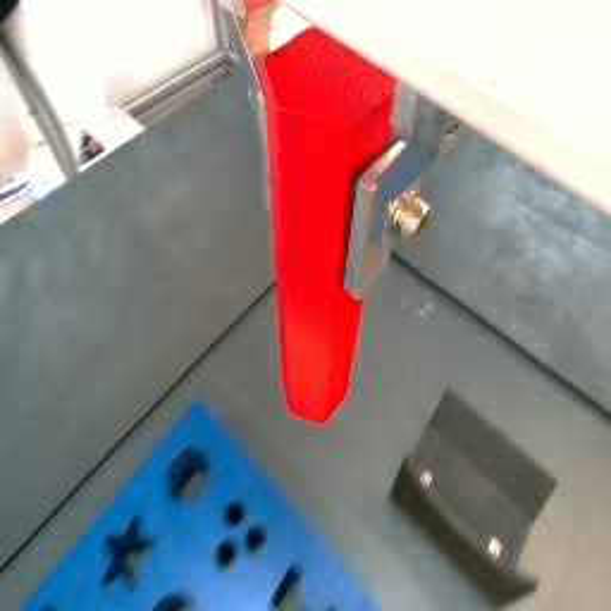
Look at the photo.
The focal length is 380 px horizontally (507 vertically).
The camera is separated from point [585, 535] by 369 mm.
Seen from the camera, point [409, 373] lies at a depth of 463 mm.
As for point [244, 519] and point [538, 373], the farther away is point [538, 373].
